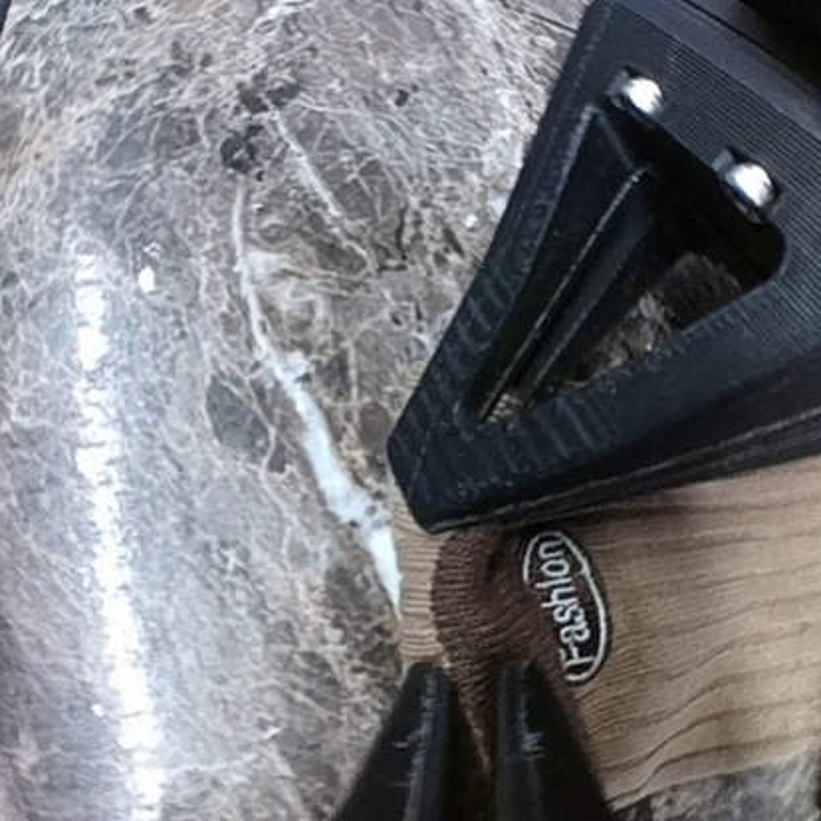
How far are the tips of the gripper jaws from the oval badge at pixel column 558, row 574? 0.9 in
